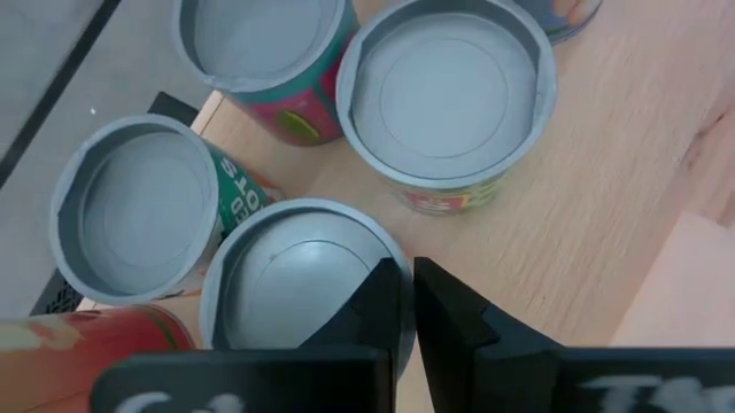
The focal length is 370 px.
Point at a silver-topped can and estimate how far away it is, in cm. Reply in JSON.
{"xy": [154, 195], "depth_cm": 12.7}
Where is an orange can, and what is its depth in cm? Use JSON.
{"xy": [60, 348], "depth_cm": 11.7}
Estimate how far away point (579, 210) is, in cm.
14.5
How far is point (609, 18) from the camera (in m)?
0.15
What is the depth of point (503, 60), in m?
0.10
